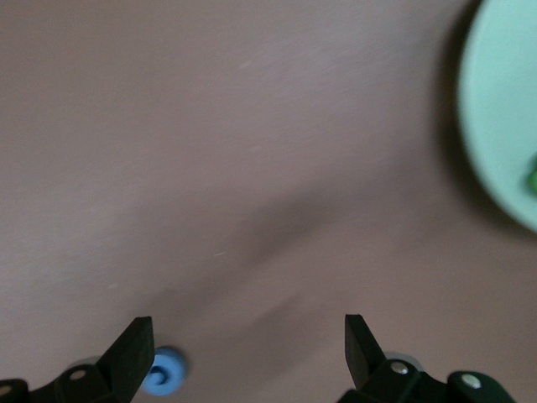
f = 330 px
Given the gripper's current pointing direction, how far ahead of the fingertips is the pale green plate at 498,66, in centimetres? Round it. 5
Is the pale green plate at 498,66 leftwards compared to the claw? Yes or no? no
